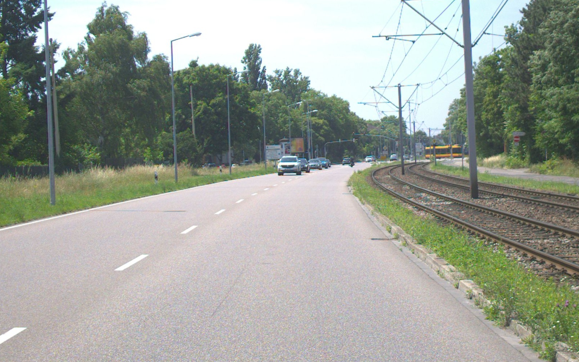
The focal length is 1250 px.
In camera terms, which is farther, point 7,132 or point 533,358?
point 7,132

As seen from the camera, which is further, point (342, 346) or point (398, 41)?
point (398, 41)

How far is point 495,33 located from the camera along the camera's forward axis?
45.0m

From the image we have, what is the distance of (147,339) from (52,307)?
2.75 m

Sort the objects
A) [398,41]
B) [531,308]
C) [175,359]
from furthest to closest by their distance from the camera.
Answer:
[398,41], [531,308], [175,359]

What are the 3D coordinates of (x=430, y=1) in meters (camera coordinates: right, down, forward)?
(5.08, -6.44, 45.15)

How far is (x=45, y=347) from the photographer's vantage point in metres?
10.4

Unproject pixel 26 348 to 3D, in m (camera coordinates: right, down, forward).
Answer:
(-2.17, 1.37, 10.34)

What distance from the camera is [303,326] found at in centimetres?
1185

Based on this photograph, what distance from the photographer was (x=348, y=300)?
46.5 feet

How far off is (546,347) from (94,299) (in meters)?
5.86

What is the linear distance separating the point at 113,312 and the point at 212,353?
3.12 metres

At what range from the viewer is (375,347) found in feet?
34.6

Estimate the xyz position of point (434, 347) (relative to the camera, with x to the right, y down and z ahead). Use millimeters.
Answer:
(1222, 1398, 10583)

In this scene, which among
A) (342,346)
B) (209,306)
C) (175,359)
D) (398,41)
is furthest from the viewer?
(398,41)

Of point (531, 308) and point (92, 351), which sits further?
point (531, 308)

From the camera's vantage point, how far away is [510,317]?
11.5m

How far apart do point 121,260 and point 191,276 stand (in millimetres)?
3189

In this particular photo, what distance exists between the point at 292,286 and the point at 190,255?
212 inches

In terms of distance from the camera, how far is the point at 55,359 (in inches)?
386

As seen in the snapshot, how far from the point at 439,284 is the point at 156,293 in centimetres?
384

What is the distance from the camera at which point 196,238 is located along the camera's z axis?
83.8 ft

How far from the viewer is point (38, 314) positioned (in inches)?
500
